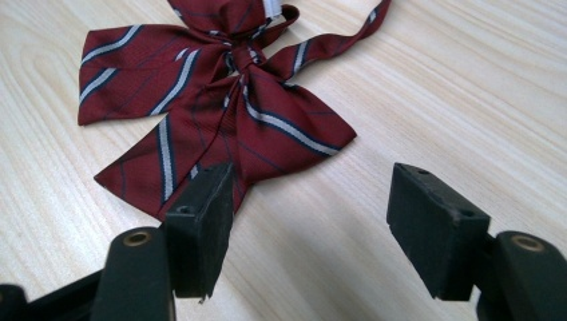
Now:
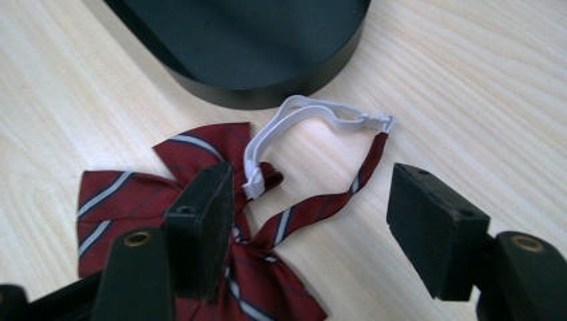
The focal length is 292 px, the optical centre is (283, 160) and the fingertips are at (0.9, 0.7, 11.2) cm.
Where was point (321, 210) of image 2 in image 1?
[337, 46]
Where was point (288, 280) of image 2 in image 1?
[310, 104]
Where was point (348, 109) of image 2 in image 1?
out of view
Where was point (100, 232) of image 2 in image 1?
[105, 78]
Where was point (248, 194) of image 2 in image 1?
[266, 13]
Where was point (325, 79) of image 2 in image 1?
out of view
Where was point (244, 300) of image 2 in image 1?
[267, 113]
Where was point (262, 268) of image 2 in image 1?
[283, 89]
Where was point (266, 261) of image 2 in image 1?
[286, 85]
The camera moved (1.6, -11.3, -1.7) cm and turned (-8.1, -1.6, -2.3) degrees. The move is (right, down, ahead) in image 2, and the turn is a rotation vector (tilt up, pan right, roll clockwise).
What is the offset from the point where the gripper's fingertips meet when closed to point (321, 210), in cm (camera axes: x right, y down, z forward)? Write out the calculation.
In image 1: (337, 46)
Lens distortion: small
Corrected for the turn = (337, 46) rotated by (8.1, 1.6, 2.3) degrees = (355, -3)
Parallax in y = -3 − 210 = -213 px
Pixels from centre = -3 − 160 = -163 px
Depth = (focal length × move down − pixels from centre × move ahead) / parallax = (292 × (-11.3) − (-163) × (-1.7)) / (-213) = (-3299.6 − 277.1) / (-213) = -3576.7 / (-213) = 16.8 cm
Right of the camera = (x − centre x) × depth / focal length = (321 − 283) × 16.8 / 292 = 2.2 cm
Down from the camera = (y − centre y) × depth / focal length = (210 − 160) × 16.8 / 292 = 2.9 cm
From the fingertips = (right, down, depth) − fingertips = (2.2, 2.9, 16.8) − (0.9, 0.7, 11.2) = (1.3, 2.2, 5.6) cm
If I closed now, would that point be between the fingertips? no
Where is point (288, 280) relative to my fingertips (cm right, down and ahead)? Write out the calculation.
In image 1: (310, 104)
Lens distortion: small
Corrected for the turn = (310, 104) rotated by (8.1, 1.6, 2.3) degrees = (323, 61)
Parallax in y = 61 − 280 = -219 px
Pixels from centre = 61 − 160 = -99 px
Depth = (focal length × move down − pixels from centre × move ahead) / parallax = (292 × (-11.3) − (-99) × (-1.7)) / (-219) = (-3299.6 − 168.3) / (-219) = -3467.9 / (-219) = 15.8 cm
Right of the camera = (x − centre x) × depth / focal length = (288 − 283) × 15.8 / 292 = 0.3 cm
Down from the camera = (y − centre y) × depth / focal length = (280 − 160) × 15.8 / 292 = 6.5 cm
From the fingertips = (right, down, depth) − fingertips = (0.3, 6.5, 15.8) − (0.9, 0.7, 11.2) = (-0.6, 5.8, 4.6) cm
If I closed now, would that point be between the fingertips? no
